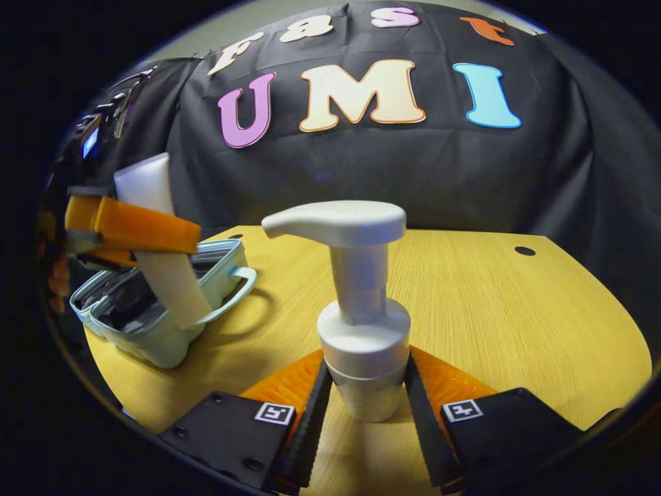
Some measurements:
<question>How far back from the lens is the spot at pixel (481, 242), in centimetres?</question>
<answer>48.4 cm</answer>
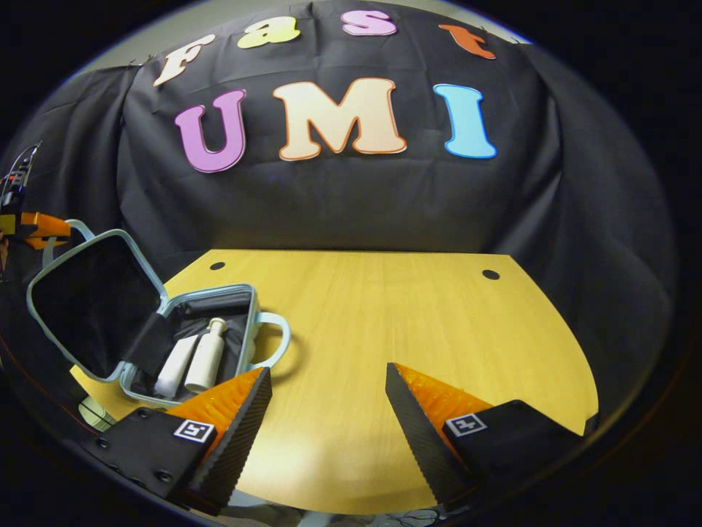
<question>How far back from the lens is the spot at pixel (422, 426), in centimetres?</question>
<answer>7.8 cm</answer>
